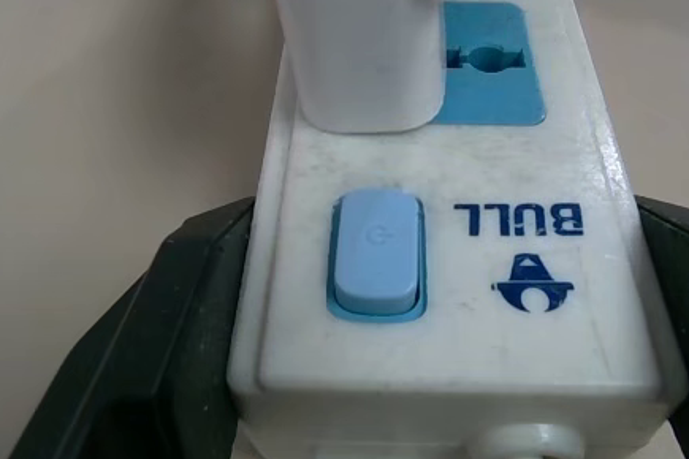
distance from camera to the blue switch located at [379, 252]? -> Roughly 0.08 meters.
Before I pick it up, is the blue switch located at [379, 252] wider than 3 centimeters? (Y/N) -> N
